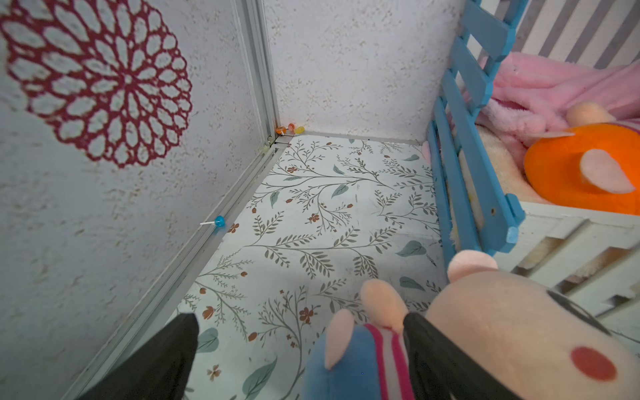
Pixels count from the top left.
Query: The spot at x=166, y=67 — depth?
Result: The camera is 26.8 cm from the spot at x=166, y=67.
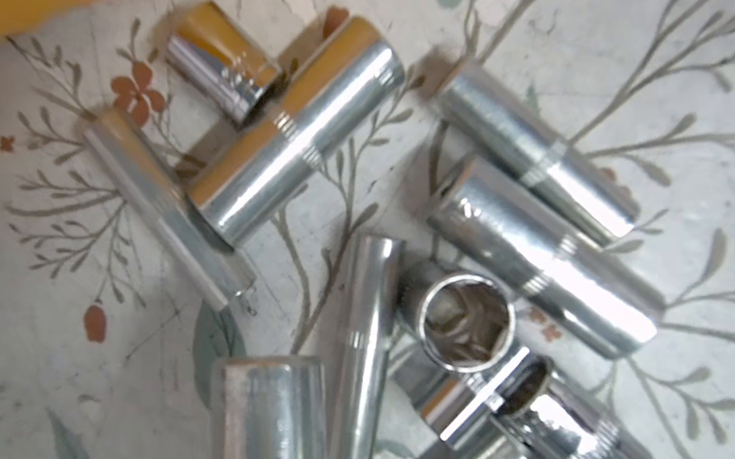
Query: The spot at x=494, y=150 — depth?
Result: The camera is 12.6 cm from the spot at x=494, y=150.
